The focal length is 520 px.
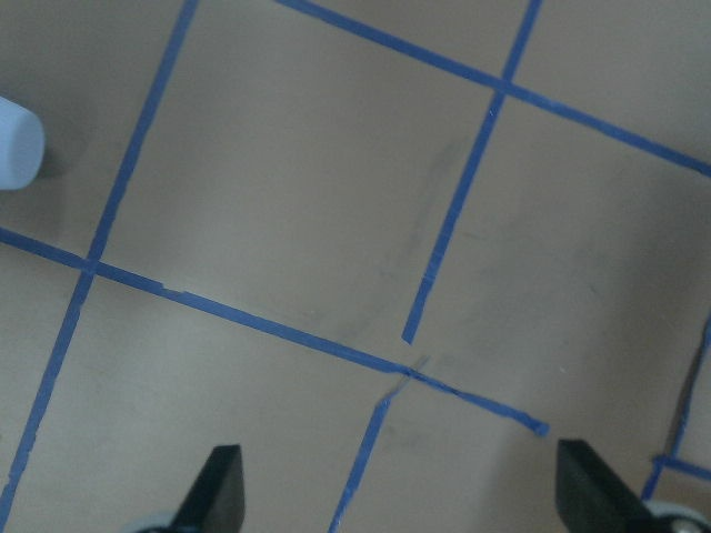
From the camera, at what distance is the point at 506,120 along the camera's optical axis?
1.333 feet

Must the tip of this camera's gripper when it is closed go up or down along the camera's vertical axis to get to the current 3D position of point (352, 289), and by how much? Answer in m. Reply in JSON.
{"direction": "up", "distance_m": 0.042}

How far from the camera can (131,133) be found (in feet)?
1.258

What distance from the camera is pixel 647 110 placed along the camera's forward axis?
415 millimetres

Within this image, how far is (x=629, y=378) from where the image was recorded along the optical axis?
42.1 centimetres

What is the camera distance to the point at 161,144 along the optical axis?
1.265 ft

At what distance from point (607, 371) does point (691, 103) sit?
0.229m

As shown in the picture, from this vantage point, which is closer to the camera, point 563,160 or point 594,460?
point 594,460

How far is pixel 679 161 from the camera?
1.371ft

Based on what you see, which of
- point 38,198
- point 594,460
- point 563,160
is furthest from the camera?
point 563,160

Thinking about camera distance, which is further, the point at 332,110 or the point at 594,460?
the point at 332,110

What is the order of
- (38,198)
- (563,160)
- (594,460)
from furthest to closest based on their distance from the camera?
(563,160), (38,198), (594,460)

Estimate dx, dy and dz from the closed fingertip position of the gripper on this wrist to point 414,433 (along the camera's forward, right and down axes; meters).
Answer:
(0.247, 0.034, 0.073)

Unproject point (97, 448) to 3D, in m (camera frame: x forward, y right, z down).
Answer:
(0.387, -0.195, 0.135)

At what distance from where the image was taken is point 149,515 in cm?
39.1

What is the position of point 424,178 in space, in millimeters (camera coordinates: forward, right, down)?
(402, 53, -70)

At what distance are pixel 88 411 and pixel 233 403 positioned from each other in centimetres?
10.8

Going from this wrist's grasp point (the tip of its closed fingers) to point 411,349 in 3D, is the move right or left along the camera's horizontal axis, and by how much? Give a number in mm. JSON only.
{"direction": "right", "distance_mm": 31}

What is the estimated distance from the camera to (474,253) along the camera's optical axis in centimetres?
40.7

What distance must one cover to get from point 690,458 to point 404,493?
9.51 inches

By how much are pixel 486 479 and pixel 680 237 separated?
9.96 inches

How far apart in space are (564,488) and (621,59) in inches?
15.26

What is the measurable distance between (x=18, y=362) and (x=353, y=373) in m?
0.250

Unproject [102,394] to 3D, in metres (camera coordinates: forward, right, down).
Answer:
(0.386, -0.191, 0.095)

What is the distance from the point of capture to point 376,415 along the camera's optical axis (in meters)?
0.404

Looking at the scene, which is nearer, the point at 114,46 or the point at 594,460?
the point at 594,460

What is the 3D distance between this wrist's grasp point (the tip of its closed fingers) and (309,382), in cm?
24.6
